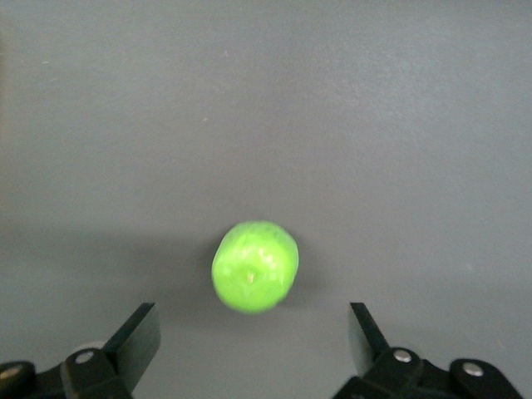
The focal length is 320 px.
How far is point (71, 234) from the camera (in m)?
0.319
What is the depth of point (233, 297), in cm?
25.6
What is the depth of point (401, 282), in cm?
31.2
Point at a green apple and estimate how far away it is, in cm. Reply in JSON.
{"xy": [255, 262], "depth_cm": 25.0}
